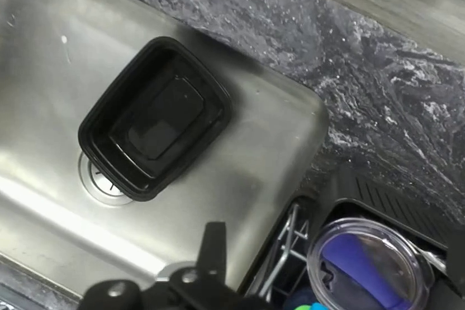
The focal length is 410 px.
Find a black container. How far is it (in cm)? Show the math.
Position in the image: (159, 117)
Edge pixels: (103, 173), (204, 66)
Size in pixels = sqrt((204 - 103)^2 + (173 - 66)^2) = 147 px
True size ≈ 22.2 cm
Depth = focal length * true size / size in pixels = 410 * 22.2 / 147 = 61.9 cm
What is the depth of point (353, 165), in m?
0.453
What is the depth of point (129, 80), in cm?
58.8
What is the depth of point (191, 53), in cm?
56.4
